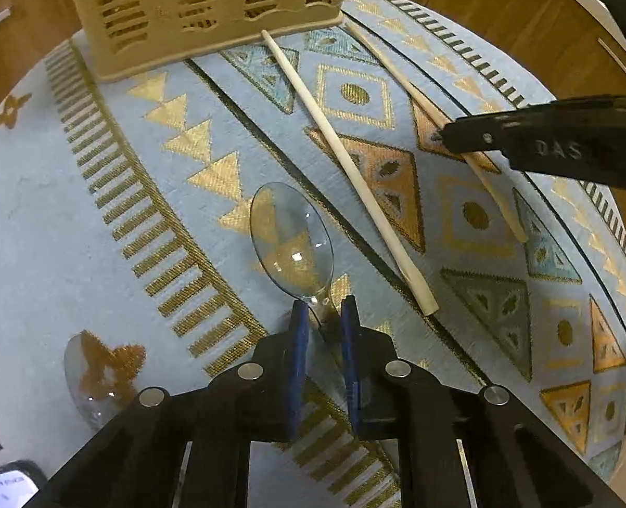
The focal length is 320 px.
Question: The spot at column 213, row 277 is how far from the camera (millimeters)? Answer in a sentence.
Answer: The spot at column 213, row 277 lies at roughly 134 millimeters from the camera.

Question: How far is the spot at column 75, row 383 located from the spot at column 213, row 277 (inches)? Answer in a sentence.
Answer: The direct distance between the spot at column 75, row 383 and the spot at column 213, row 277 works out to 3.4 inches.

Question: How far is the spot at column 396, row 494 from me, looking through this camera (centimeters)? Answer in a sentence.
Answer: The distance between the lens and the spot at column 396, row 494 is 11.6 centimeters.

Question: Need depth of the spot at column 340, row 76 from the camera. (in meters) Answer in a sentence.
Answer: The camera sees the spot at column 340, row 76 at a depth of 0.180 meters.

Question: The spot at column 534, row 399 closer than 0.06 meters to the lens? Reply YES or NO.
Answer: NO

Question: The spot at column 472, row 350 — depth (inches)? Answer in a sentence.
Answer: The spot at column 472, row 350 is at a depth of 5.6 inches.

